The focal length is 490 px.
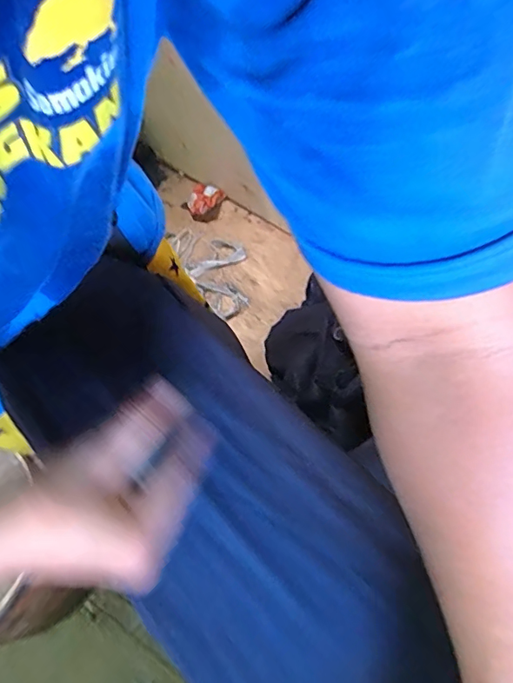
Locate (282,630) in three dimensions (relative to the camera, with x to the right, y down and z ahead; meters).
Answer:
(0.018, 0.205, 0.348)

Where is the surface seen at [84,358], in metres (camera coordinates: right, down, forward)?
(-0.146, 0.014, 0.416)

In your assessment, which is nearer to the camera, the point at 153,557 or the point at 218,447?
the point at 153,557

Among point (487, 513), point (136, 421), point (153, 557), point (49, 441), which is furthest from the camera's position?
point (49, 441)

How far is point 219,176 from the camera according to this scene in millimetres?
1668

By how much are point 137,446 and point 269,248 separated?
1.369 meters

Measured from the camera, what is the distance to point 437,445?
0.194 m

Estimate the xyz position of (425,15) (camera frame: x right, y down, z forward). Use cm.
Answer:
(4.1, -7.9, 11.9)

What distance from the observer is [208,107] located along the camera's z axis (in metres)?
1.586

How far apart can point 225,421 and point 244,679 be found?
18.1 centimetres

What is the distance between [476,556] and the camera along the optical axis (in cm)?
19.6

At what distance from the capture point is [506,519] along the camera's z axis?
0.184m

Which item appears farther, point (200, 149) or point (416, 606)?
point (200, 149)

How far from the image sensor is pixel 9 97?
6.98 inches

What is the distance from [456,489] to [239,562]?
22.0 cm

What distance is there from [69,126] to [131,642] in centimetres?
119.7

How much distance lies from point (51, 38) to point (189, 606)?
344mm

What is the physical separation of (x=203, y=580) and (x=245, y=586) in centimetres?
3.1

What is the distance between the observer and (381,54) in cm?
12.5

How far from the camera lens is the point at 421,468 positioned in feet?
0.674

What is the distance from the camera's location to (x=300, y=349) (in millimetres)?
1125

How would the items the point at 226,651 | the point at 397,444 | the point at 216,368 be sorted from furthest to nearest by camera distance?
the point at 216,368 > the point at 226,651 > the point at 397,444

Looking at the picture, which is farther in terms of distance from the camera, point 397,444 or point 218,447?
point 218,447
